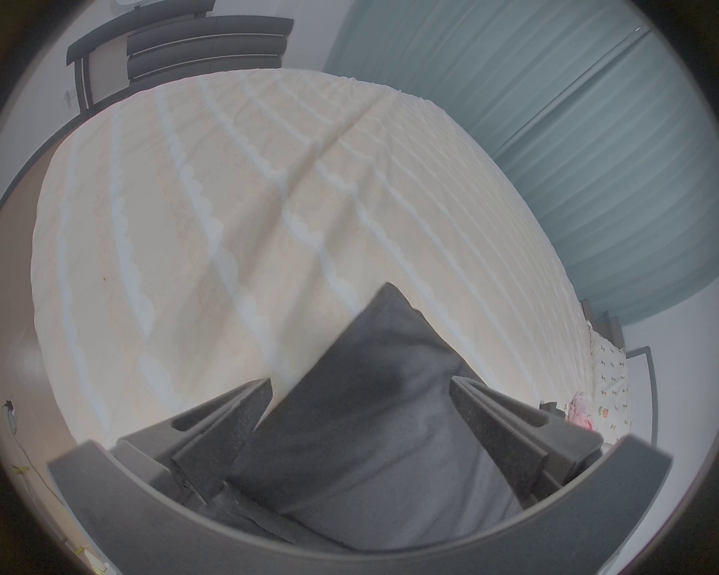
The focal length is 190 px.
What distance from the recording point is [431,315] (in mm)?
199

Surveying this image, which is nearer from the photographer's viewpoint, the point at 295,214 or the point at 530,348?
the point at 295,214

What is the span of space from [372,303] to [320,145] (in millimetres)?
215

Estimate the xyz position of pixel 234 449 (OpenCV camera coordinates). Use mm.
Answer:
(-48, 63, 54)

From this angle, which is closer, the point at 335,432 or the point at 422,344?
the point at 335,432

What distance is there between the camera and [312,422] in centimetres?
11.6

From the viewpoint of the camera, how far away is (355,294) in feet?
0.56

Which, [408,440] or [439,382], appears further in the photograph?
[439,382]

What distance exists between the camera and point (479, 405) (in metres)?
0.06

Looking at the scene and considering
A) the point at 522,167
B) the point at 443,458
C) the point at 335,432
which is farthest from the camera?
the point at 522,167

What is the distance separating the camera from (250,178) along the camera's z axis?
0.540 ft

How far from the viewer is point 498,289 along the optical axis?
28.4 cm

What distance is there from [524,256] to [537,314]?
0.16 meters

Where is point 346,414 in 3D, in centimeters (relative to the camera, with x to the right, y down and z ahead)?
(-0.9, 9.3, 12.8)

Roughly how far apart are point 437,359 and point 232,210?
0.761 ft

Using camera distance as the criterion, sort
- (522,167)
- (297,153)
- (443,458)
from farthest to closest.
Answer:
(522,167) → (297,153) → (443,458)

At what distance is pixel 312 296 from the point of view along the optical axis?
0.15 metres

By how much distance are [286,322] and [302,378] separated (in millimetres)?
42

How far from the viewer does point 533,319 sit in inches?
12.68

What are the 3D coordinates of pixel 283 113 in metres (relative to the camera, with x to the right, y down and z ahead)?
(-0.116, -0.269, 0.227)

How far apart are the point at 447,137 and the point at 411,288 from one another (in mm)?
645

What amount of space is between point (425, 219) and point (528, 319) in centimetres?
29.6

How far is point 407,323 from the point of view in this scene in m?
0.17
